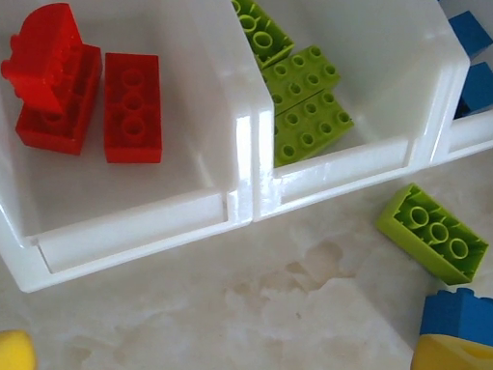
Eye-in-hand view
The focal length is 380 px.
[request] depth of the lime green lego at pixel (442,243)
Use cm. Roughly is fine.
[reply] 24 centimeters
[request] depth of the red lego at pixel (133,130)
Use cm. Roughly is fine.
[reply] 22 centimeters
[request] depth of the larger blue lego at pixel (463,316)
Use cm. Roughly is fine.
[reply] 21 centimeters
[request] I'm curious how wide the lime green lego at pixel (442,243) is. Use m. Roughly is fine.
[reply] 0.04 meters
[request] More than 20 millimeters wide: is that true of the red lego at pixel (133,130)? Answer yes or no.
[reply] yes
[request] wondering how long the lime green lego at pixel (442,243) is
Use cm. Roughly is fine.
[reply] 7 centimeters
